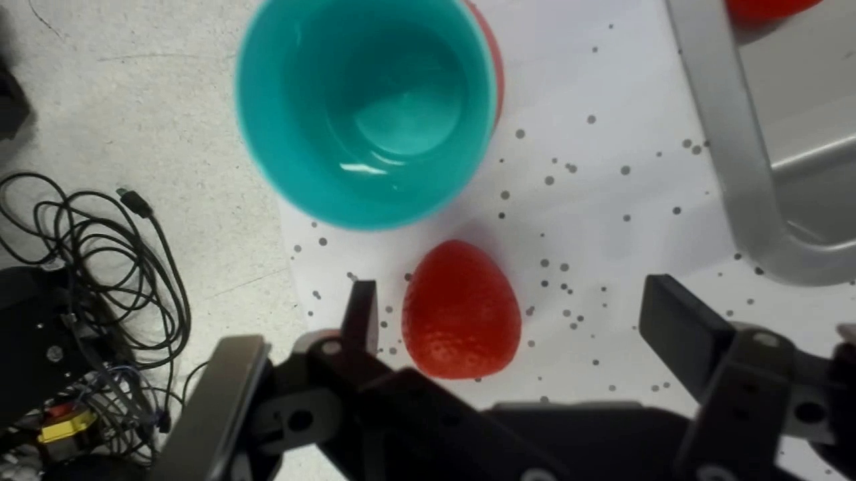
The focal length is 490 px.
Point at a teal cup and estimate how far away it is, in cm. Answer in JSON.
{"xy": [370, 74], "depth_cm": 14.8}
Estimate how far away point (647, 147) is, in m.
0.167
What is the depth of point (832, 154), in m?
0.212
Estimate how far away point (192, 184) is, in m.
0.776
